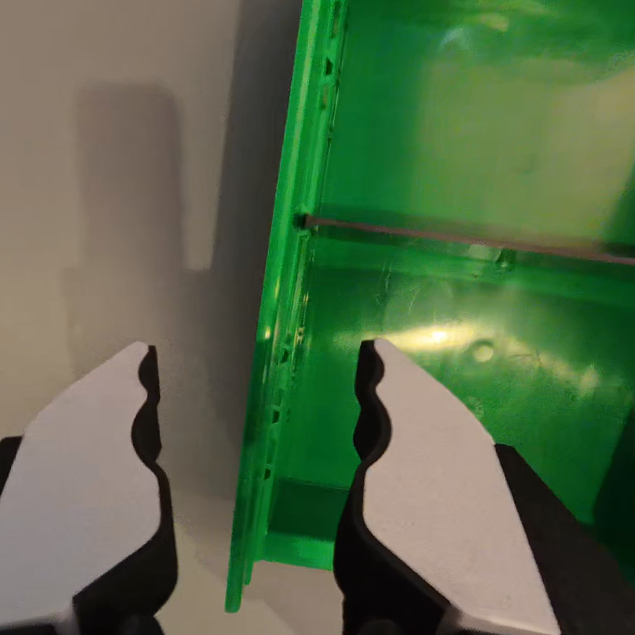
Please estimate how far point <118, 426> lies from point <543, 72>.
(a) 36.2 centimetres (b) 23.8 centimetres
(b) 23.8 centimetres
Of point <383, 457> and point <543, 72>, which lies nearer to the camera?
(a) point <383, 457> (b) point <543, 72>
(a) point <383, 457>
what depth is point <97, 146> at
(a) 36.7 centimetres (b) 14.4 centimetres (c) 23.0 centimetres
(c) 23.0 centimetres
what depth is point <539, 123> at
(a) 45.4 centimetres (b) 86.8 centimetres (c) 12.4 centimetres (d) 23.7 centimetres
(d) 23.7 centimetres
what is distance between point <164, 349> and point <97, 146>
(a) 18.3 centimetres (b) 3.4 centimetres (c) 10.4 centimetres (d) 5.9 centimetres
(c) 10.4 centimetres
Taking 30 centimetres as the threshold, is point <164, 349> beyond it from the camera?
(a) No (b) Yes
(a) No
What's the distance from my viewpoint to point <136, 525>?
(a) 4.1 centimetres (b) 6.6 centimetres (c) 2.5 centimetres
(b) 6.6 centimetres
